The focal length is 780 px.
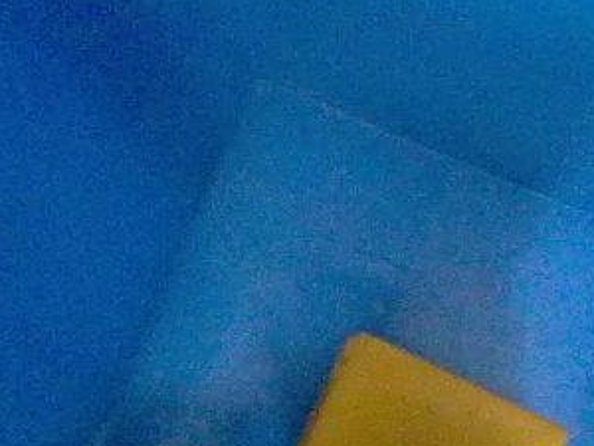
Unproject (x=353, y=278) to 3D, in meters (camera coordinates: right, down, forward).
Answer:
(0.011, 0.011, 0.153)

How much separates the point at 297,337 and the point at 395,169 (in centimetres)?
3.8

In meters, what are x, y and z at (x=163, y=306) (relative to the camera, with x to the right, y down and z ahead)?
(-0.025, 0.016, 0.152)

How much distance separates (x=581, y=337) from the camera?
0.15m

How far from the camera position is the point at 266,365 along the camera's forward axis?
0.15 metres

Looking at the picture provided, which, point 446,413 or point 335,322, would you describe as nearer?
point 446,413

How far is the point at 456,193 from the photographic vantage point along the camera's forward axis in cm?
15.3

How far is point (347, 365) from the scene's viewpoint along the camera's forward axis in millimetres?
126

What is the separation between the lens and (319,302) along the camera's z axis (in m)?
0.15

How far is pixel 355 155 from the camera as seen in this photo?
0.15m

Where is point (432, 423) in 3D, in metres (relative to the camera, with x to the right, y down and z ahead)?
(0.022, 0.033, 0.123)

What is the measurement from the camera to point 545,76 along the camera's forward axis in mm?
105

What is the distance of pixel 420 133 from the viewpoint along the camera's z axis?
148 mm

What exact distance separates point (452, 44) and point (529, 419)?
61mm

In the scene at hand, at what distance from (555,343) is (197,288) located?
0.07 m

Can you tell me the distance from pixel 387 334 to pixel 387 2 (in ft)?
0.23

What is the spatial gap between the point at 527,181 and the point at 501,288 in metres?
0.02

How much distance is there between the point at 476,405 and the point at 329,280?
1.66 inches

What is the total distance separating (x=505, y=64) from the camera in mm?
106
